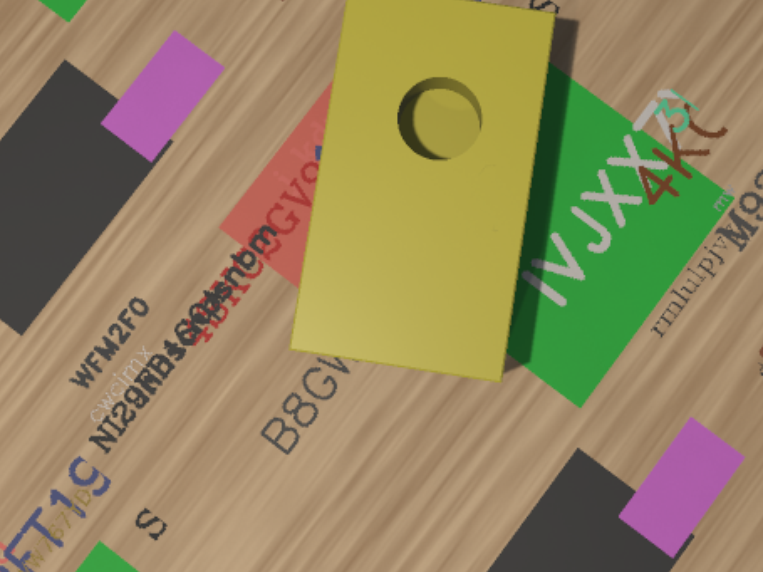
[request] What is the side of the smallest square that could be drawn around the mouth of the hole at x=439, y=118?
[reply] Approximately 2.1 cm.
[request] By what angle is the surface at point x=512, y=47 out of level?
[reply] Approximately 0 degrees.
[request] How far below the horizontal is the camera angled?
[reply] Approximately 86 degrees.
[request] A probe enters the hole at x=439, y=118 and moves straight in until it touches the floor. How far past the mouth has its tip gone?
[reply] Approximately 1.3 cm.
